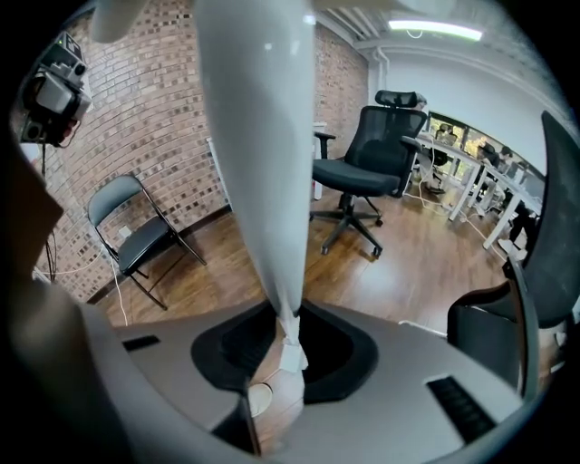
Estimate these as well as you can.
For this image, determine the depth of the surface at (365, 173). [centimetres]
66.2 centimetres
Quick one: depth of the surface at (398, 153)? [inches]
26.6 inches
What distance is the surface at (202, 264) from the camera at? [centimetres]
93.0 centimetres
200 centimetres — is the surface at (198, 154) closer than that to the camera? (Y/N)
Y
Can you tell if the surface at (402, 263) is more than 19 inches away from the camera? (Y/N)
Y
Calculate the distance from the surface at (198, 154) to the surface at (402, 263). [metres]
1.800 metres
